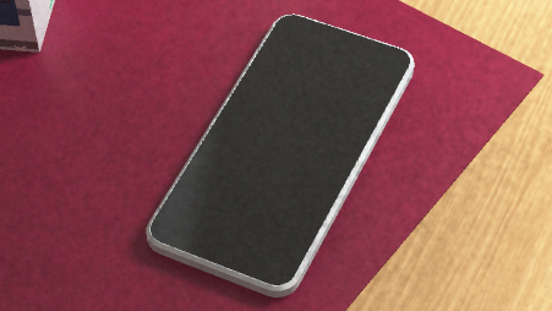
Prompt: For this image, determine the depth of the spot at pixel (353, 104). Round it.
Response: ~28 inches.

Prompt: what depth is the spot at pixel (173, 241) at
Round it.
Response: ~26 inches.

Prompt: distance between the spot at pixel (353, 104) and the spot at pixel (207, 136)? Round it.
Response: ~3 inches.

Prompt: What's the depth to the spot at pixel (272, 116)? Round it.
Response: ~28 inches.

Prompt: How far is it from the spot at pixel (466, 198) over to the spot at pixel (272, 116)? Round it.
Response: ~4 inches.

Prompt: Camera-to-spot at pixel (466, 198) range? Round it.
Response: ~27 inches.

Prompt: Estimate depth: the spot at pixel (207, 136). Round it.
Response: ~28 inches.

